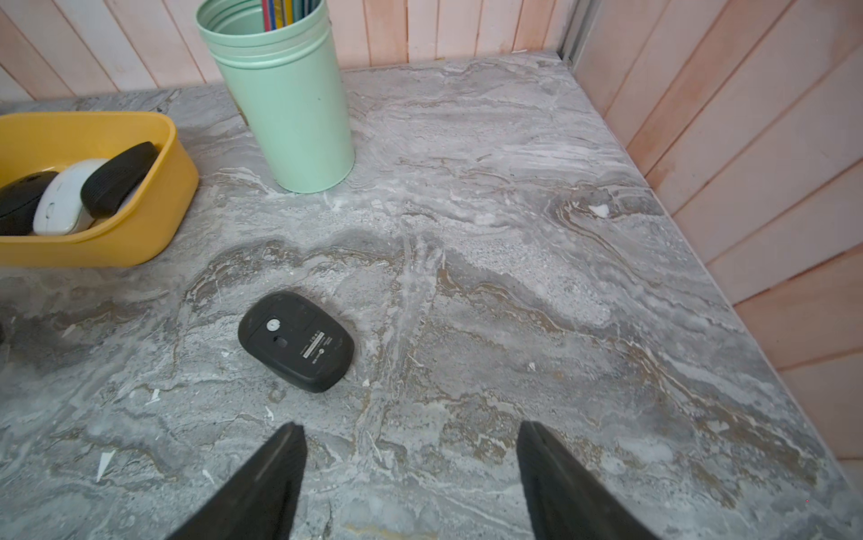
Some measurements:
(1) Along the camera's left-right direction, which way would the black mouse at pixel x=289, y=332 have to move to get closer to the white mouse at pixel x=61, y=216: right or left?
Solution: Left.
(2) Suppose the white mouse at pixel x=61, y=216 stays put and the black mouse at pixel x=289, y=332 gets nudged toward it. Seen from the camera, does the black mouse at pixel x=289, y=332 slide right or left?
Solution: Left.
